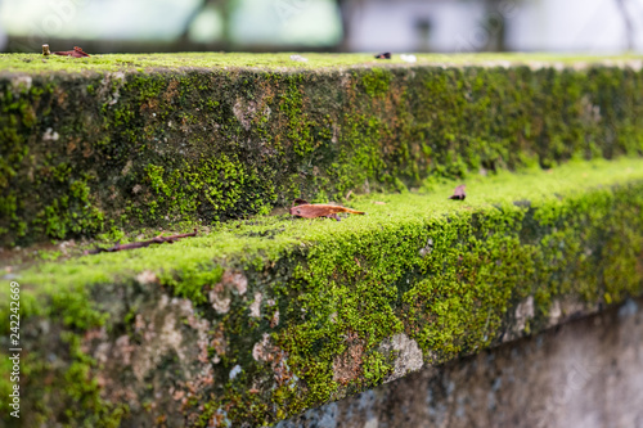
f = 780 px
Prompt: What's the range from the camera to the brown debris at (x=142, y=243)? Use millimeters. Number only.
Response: 464

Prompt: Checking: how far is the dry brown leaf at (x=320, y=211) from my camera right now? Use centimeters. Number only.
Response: 53

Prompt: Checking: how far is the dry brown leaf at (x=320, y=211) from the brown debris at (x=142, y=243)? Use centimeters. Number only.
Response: 13

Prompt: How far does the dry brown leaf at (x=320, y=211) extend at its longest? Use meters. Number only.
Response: 0.05

